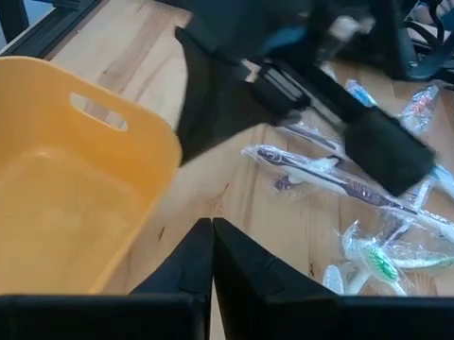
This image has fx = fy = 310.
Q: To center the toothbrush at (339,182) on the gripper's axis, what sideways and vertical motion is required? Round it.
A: 12cm right and 4cm down
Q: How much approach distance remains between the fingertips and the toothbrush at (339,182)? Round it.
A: around 15cm
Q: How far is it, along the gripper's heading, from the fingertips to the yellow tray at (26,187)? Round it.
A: around 12cm
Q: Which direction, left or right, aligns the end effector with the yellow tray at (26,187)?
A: left
